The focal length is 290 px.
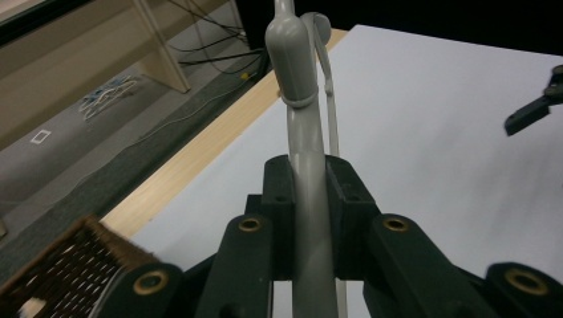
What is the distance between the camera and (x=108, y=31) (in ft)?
4.506

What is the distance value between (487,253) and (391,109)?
0.813 feet

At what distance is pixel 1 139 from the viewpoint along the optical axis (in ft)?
4.160

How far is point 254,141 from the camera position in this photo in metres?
0.493

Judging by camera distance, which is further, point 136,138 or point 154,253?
point 136,138

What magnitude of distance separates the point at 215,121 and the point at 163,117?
51.16 inches

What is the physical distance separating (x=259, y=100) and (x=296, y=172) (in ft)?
1.641

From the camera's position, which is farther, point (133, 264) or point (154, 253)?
point (154, 253)

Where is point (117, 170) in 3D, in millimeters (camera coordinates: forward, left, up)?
(1524, 872, -58)

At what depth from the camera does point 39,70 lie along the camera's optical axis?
49.47 inches

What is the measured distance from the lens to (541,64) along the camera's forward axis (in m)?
0.457

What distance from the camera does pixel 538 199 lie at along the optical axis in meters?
0.335

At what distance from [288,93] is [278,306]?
0.280 meters

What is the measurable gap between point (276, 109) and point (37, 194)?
1.664 meters

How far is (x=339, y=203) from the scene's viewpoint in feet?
0.271

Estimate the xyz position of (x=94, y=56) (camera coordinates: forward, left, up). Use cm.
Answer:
(138.7, 90.6, 50.1)

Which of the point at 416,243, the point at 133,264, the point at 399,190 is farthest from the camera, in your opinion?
the point at 399,190

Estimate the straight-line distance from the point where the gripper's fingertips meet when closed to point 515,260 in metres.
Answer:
0.321

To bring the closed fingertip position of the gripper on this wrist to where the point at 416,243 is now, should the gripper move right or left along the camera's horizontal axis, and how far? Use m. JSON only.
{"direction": "right", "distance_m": 0.021}

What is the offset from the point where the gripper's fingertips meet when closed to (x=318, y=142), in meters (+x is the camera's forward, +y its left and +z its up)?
(0.003, -0.005, 0.014)

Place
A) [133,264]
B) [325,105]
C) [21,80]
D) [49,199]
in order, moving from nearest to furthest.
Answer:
[133,264]
[325,105]
[21,80]
[49,199]

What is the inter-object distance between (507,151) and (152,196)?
0.537 m

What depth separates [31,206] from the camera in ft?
4.871

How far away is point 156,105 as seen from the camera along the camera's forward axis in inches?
71.88

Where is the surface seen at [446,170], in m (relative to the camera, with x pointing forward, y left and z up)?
(0.384, -0.221, -0.015)

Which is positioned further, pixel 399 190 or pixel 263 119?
pixel 263 119

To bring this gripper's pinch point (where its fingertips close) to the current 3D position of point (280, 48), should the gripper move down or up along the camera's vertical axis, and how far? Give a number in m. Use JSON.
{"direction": "up", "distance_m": 0.045}
